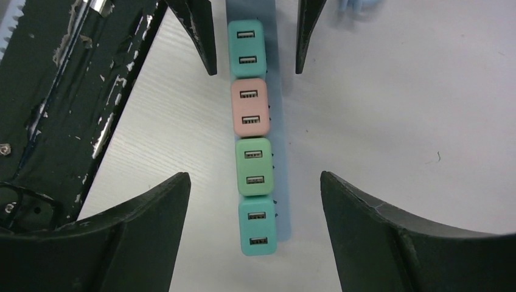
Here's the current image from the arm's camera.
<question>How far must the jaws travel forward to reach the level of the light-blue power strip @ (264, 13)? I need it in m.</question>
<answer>About 0.153 meters.</answer>
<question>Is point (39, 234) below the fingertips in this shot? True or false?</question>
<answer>True.</answer>
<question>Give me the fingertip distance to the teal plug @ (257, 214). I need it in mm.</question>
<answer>The gap is 47 millimeters.</answer>
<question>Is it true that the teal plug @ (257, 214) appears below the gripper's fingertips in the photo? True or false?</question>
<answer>True.</answer>
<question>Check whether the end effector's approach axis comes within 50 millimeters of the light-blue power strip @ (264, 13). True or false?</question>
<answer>True.</answer>
